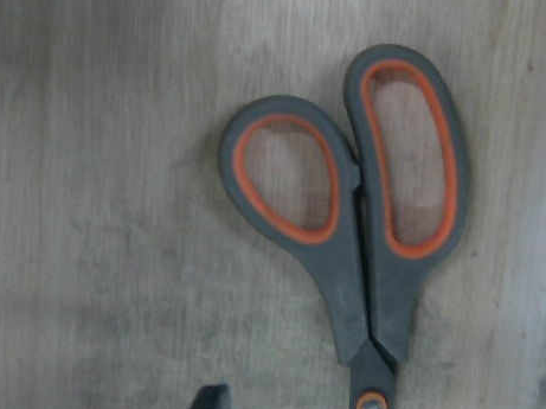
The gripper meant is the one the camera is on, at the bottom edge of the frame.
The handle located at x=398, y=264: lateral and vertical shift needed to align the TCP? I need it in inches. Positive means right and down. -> 0.2, -1.3
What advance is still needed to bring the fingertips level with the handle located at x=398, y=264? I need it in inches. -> 0.9
